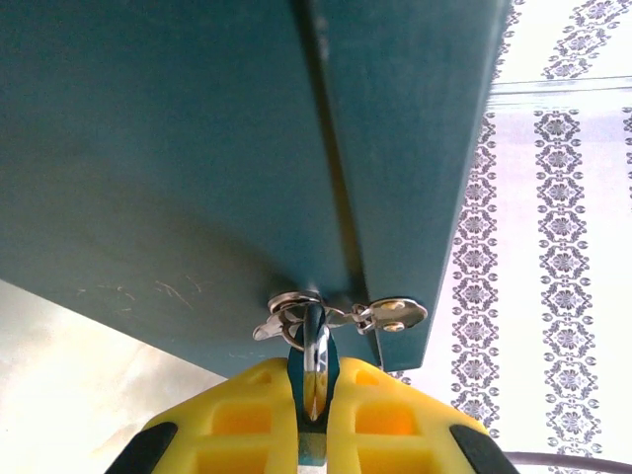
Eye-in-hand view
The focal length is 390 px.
Q1. Which is the more faraway one, the spot at (403, 426) or the spot at (540, 440)?
A1. The more distant is the spot at (540, 440).

Q2. Need depth of the padlock located at (311, 444) from the camera.
A2. Approximately 3.0 inches.

Q3. Q: distance between the spot at (403, 426) and the metal clasp located at (395, 314)?
A3. ~1.0 inches

